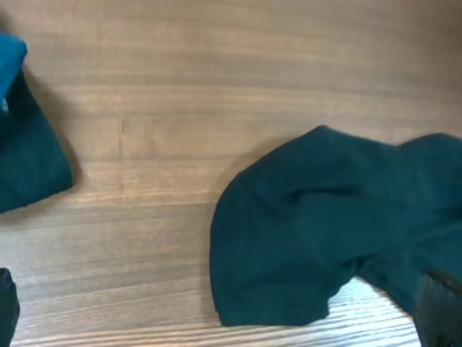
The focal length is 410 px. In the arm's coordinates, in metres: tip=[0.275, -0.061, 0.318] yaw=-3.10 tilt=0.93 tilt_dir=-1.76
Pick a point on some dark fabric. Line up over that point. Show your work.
Dark fabric: pixel (349, 206)
Spot straight below the gripper: (114, 323)
Gap right in the picture: about 0.260 m
Gap up in the picture: about 0.132 m
Picture right, in the arm's axes = (cos(yaw), sin(yaw)) = (cos(-3.10), sin(-3.10)) = (-0.999, -0.042)
Picture up, in the arm's axes = (-sin(yaw), cos(yaw)) = (0.042, -0.999)
Move = gap right * picture right + gap up * picture up = 0.260 * (-0.999, -0.042) + 0.132 * (0.042, -0.999) = (-0.254, -0.143) m
New position = tip + move = (0.275, -0.061) + (-0.254, -0.143) = (0.021, -0.204) m
Distance to move = sqrt((-0.254)^2 + (-0.143)^2) = 0.291 m
Lined up to begin with (within 0.02 m)? 0.291 >= 0.02, so no
